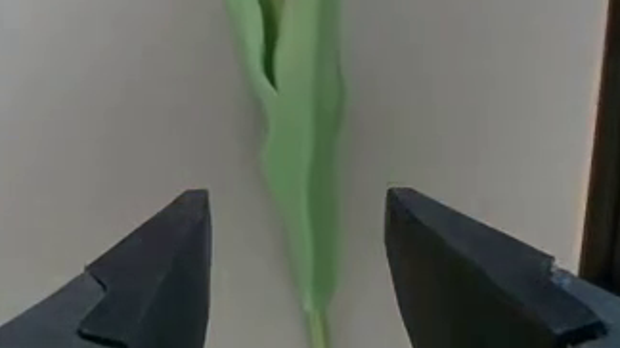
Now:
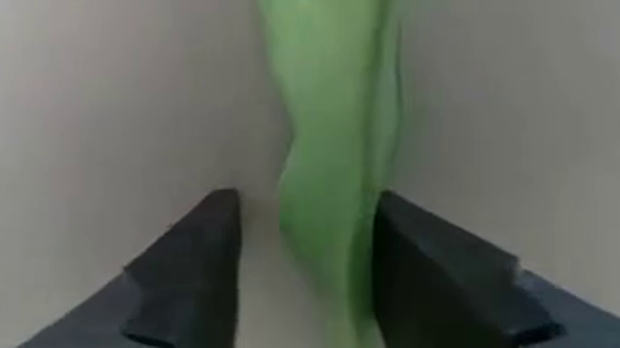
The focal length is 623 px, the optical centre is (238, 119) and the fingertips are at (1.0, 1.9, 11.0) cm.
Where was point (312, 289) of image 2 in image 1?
[276, 214]
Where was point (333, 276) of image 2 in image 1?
[296, 215]
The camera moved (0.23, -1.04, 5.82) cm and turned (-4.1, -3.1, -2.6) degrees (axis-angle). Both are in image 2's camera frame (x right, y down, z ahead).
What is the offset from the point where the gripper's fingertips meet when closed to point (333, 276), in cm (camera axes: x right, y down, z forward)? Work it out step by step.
Match in image 1: (296, 215)
Lens distortion: small
With the camera's turn undone = (296, 215) rotated by (4.1, 3.1, 2.6) degrees = (326, 174)
Shift in y = 174 − 276 = -102 px
Pixels from centre = 174 − 119 = 55 px
Depth = (focal length × move down − pixels from centre × move ahead) / shift = (623 × (-1.04) − 55 × 5.82) / (-102) = (-647.92 − 320.1) / (-102) = -968.02 / (-102) = 9.5 cm
Right of the camera = (x − centre x) × depth / focal length = (333 − 238) × 9.5 / 623 = 1.4 cm
Down from the camera = (y − centre y) × depth / focal length = (276 − 119) × 9.5 / 623 = 2.4 cm
From the fingertips = (right, down, depth) − fingertips = (1.4, 2.4, 9.5) − (1.0, 1.9, 11.0) = (0.4, 0.5, -1.5) cm
Would the fingertips close on that exact spot? yes
